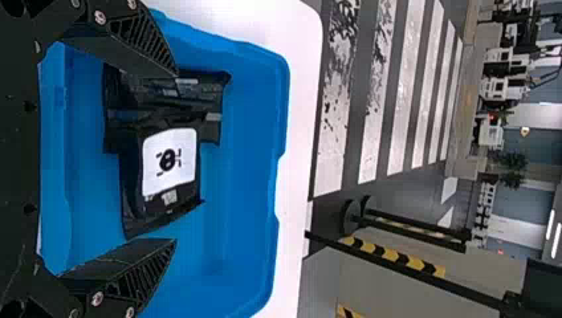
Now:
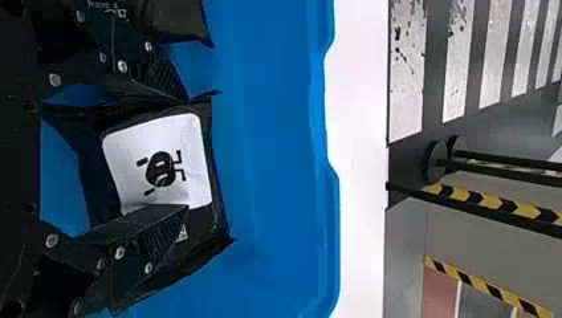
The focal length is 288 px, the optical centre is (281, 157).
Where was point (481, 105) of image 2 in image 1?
[389, 172]
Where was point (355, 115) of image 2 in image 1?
[290, 185]
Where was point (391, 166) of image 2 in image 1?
[314, 218]
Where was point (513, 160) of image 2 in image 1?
[410, 221]
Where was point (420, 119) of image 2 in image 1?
[340, 180]
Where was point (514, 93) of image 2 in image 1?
[413, 165]
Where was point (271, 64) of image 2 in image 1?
[250, 160]
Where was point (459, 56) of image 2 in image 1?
[373, 131]
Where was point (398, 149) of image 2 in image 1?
[320, 203]
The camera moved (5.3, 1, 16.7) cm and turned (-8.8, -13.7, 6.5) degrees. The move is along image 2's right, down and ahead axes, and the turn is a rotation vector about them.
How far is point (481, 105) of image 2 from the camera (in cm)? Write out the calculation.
Same point in image 1: (389, 172)
Lens distortion: small
Corrected for the turn = (389, 172) rotated by (8.8, 13.7, -6.5) degrees = (477, 108)
Disparity in x = 477 - 481 = -4 px, too small to triangulate
Estimated depth: about 266.1 cm
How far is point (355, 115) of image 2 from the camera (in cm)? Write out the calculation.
Same point in image 1: (290, 185)
Lens distortion: small
Corrected for the turn = (290, 185) rotated by (8.8, 13.7, -6.5) degrees = (361, 135)
Disparity in y = 135 - 115 = 20 px
Pixels from centre = 135 - 157 = -22 px
Depth = (focal length * move down - pixels from centre * move ahead) / disparity = (288 * 1 - (-22) * 16.7) / 20 = (288 - (-367.4)) / 20 = 655.4 / 20 = 32.8 cm
